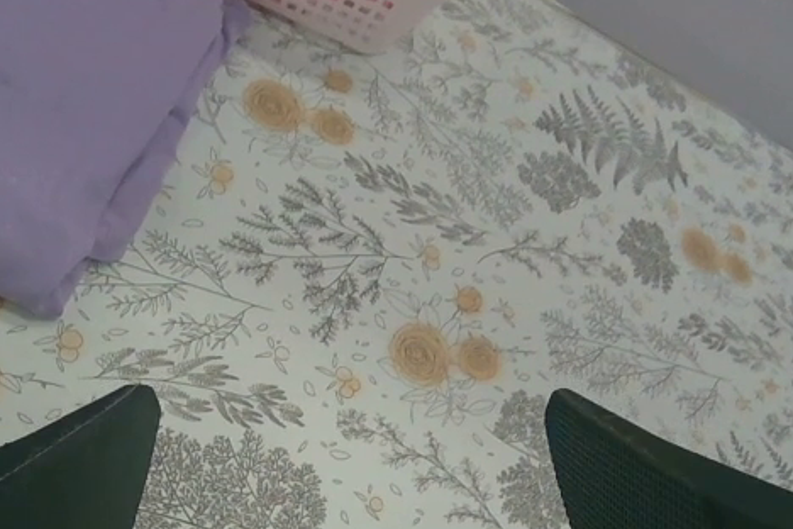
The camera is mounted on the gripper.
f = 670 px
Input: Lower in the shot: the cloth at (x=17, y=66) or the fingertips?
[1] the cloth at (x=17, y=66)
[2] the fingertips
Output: 2
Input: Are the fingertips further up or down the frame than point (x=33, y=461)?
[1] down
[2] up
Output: 2
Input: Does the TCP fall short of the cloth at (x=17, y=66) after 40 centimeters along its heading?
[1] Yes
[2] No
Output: 2
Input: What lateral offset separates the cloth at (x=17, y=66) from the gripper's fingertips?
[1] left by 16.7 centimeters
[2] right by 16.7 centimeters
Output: 1
